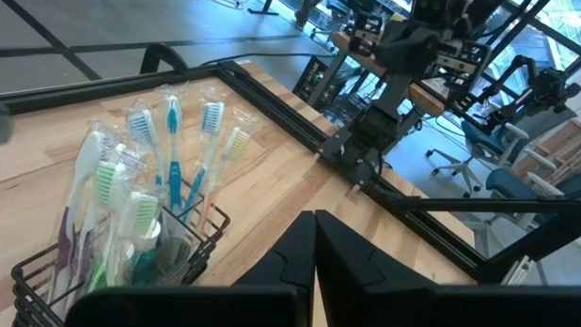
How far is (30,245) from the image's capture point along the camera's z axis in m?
0.292

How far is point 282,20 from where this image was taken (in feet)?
15.410

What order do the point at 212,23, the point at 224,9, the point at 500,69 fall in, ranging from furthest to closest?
the point at 224,9
the point at 212,23
the point at 500,69

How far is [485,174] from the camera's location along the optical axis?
320.1cm

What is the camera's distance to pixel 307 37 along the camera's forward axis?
4688mm

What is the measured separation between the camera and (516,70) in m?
2.380

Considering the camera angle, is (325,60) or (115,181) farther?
(325,60)

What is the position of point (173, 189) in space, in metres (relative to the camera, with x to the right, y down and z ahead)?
(-0.111, 0.025, 0.287)

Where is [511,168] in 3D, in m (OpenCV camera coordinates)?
(2.030, 0.048, 2.776)

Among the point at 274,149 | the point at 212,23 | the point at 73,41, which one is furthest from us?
the point at 212,23

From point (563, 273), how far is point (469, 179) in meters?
1.222

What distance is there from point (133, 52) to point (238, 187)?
7.100 ft

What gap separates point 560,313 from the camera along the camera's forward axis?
36 mm

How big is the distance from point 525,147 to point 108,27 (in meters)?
3.644

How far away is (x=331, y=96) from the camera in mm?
2594

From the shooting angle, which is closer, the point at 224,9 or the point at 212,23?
the point at 212,23

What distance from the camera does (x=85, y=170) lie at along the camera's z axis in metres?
0.188

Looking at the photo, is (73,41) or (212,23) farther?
(212,23)

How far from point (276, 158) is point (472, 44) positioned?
0.361 m

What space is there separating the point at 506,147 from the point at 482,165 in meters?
0.387

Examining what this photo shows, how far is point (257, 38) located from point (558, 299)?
12.796 ft

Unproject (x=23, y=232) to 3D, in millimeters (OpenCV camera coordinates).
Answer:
(-266, 69, 297)

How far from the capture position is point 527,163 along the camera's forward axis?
9.023 ft
